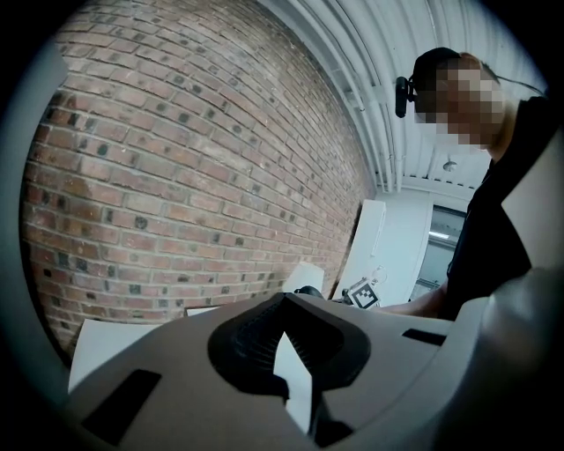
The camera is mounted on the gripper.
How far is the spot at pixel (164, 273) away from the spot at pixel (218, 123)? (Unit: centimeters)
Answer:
56.9cm
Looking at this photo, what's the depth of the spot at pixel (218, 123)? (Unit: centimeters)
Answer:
37.9cm
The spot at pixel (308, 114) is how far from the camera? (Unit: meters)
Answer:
0.665m
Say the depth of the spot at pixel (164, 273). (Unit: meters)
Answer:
0.357m
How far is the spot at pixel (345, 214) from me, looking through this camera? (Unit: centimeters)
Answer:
134.9cm
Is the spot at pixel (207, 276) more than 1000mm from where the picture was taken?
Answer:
No
